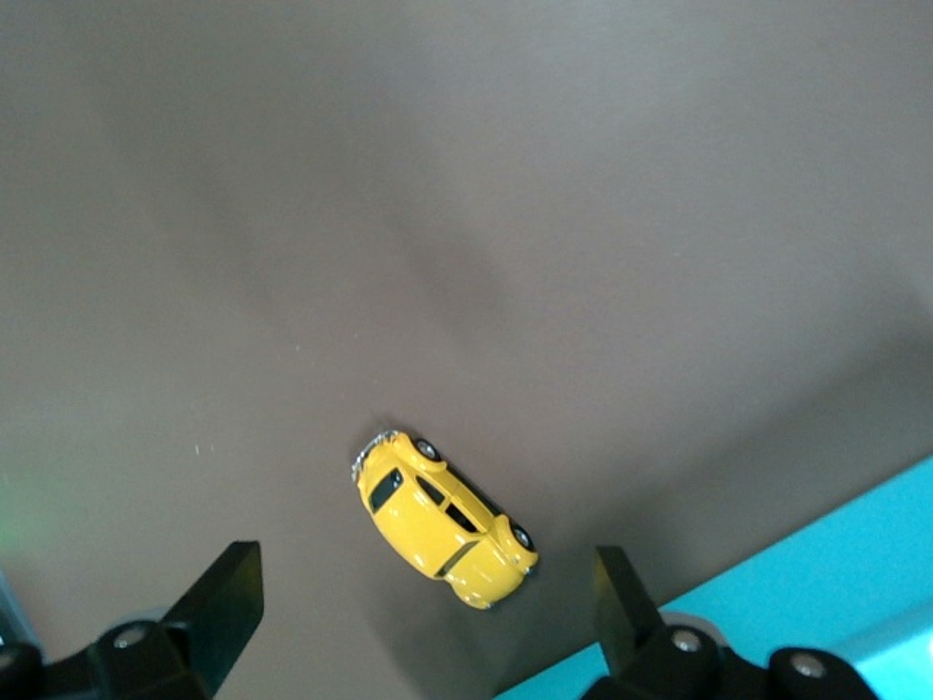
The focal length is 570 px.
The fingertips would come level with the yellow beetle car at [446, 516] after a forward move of 11.2cm.
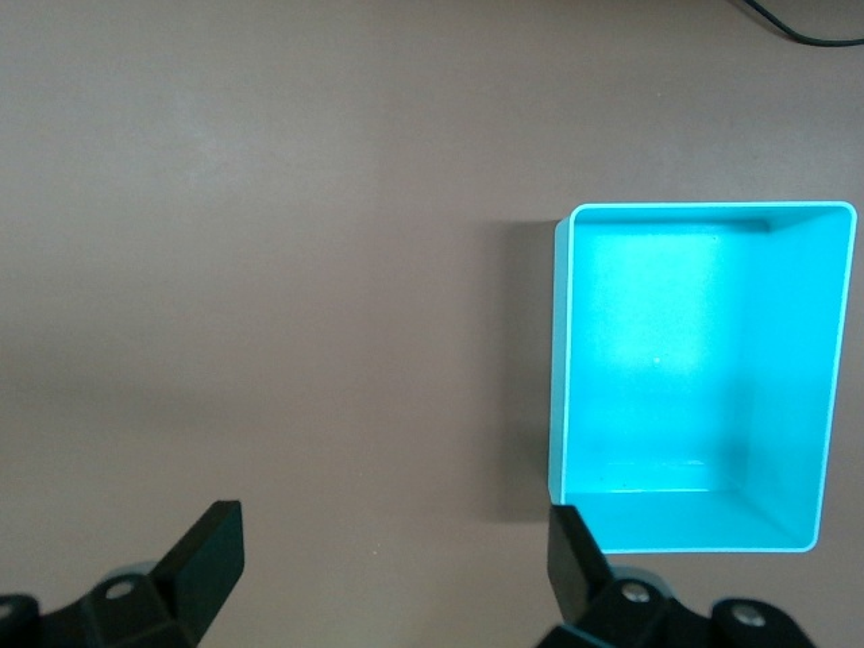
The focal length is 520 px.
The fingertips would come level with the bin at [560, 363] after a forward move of 32.9cm.
